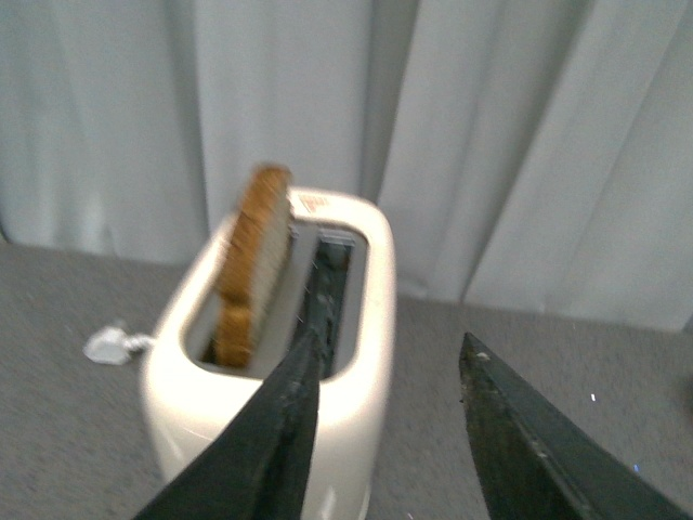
(1) quick q: the spot at column 416, row 307 farther from cam than the spot at column 292, row 262? Yes or no?
Solution: yes
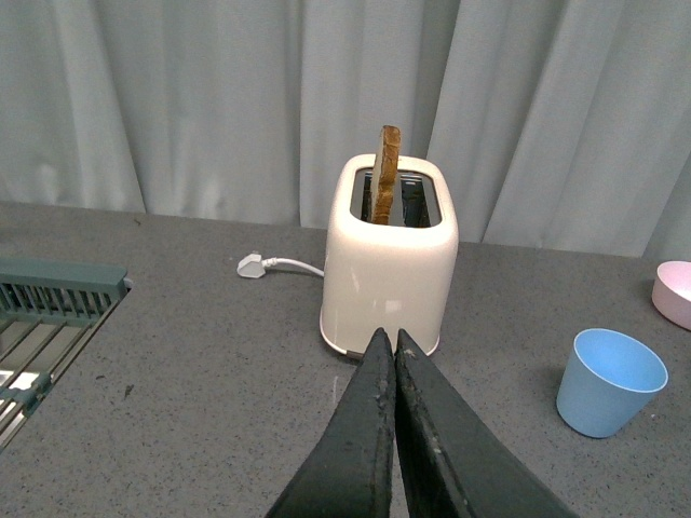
(2) quick q: the spot at column 506, row 168 farther from cam than the spot at column 177, row 459? Yes or no?
Solution: yes
